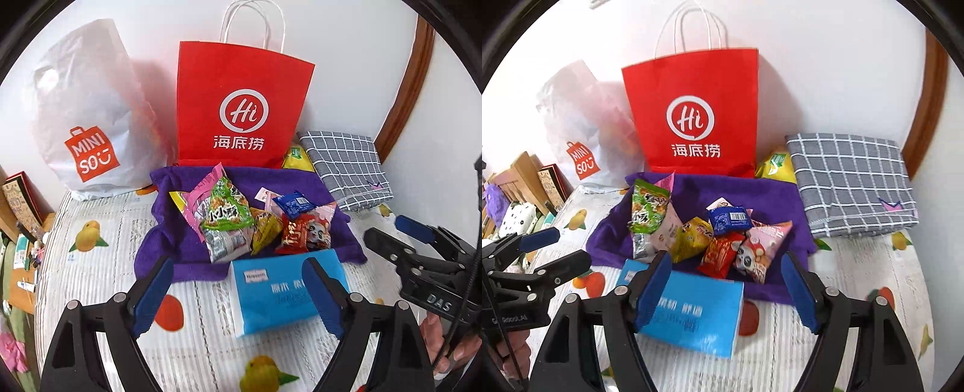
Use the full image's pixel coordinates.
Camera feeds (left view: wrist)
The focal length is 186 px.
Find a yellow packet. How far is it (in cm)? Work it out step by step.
Position in the image: (264, 229)
Edges: (254, 231), (281, 232)
Apparent size = sqrt((281 - 254)**2 + (232 - 231)**2) = 27 px
True size ~ 4.2 cm
Depth = focal length * true size / apparent size = 186 * 4.2 / 27 = 28.9 cm
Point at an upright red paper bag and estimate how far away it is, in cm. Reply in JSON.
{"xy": [241, 103], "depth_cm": 27.0}
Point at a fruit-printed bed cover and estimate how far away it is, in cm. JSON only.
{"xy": [99, 271], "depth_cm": 21.3}
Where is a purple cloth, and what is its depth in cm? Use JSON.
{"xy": [187, 241], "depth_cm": 27.5}
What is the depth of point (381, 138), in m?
0.500
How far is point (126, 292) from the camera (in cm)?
20.6
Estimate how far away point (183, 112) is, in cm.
26.4
